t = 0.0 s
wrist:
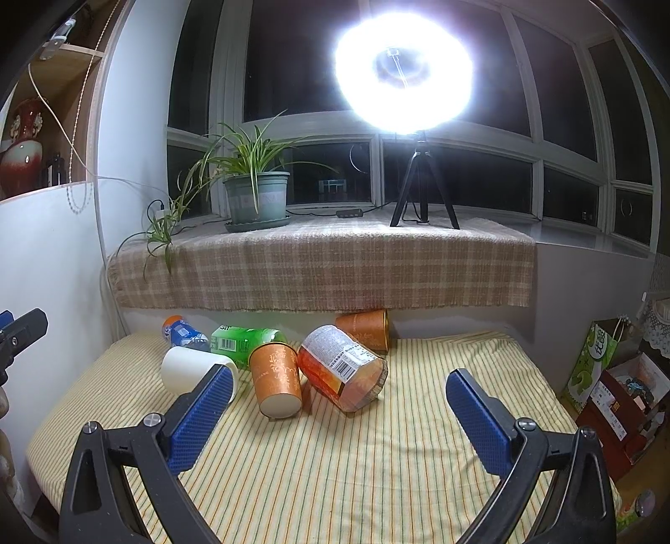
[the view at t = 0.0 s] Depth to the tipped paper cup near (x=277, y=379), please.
11.4 inches

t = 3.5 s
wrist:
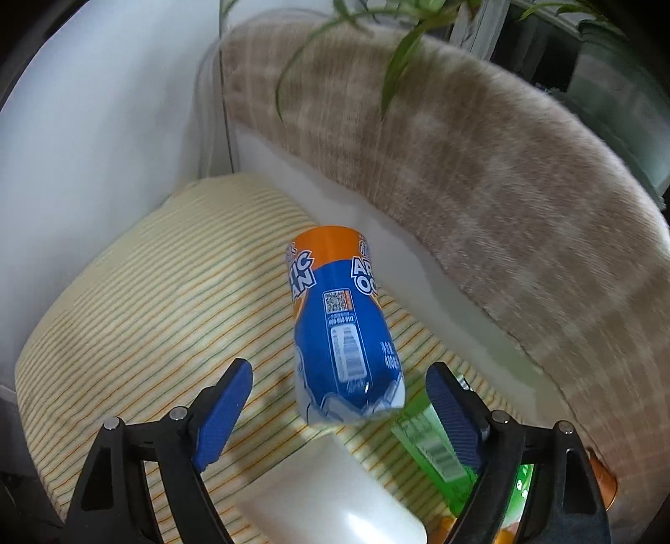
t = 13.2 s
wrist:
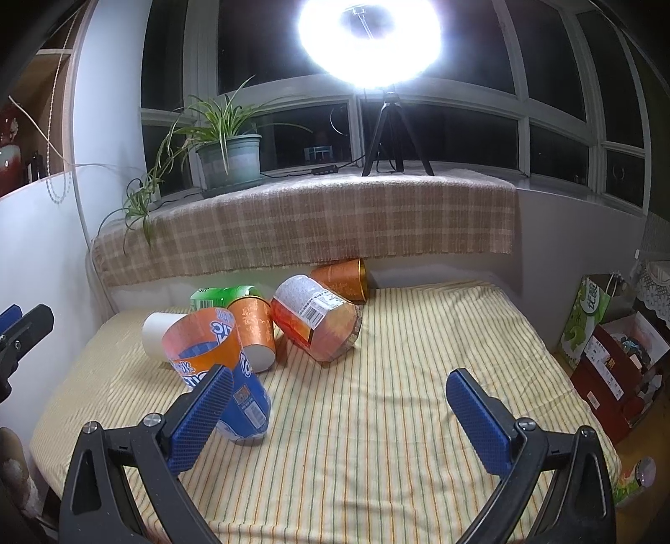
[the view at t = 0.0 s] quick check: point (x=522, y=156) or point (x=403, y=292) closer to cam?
point (x=403, y=292)

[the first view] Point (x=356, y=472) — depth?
8.6 inches

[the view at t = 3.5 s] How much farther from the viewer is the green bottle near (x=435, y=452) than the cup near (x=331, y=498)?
1.4 inches

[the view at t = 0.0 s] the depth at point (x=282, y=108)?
37.9 inches

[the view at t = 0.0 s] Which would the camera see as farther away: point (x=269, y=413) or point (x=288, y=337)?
point (x=288, y=337)

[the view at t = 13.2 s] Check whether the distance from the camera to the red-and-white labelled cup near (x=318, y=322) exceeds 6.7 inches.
yep

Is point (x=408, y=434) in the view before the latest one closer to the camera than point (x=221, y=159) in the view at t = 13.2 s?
yep

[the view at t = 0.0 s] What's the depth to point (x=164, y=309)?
18.8 inches

